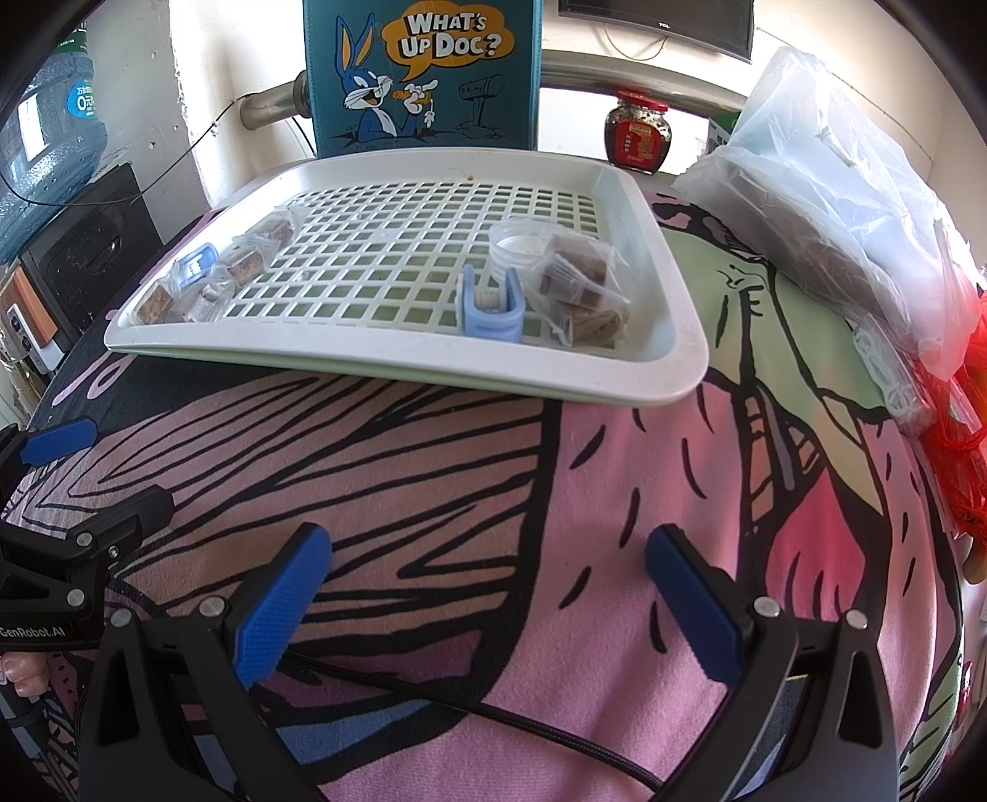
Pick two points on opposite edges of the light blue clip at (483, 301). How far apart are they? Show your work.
True size ≈ 2.4 cm
Opposite edges: (459, 299), (524, 306)
Size in the image = √((524 - 459)² + (306 - 299)²) = 65 px
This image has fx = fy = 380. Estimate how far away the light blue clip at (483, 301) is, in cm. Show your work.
Depth = focal length × true size / size in the image = 380 × 2.4 / 65 = 14.0 cm
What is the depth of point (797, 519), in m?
0.109
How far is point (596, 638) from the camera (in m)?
0.093
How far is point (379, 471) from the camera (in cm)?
12.7
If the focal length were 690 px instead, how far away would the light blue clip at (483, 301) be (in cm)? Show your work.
Depth = focal length × true size / size in the image = 690 × 2.4 / 65 = 25.5 cm
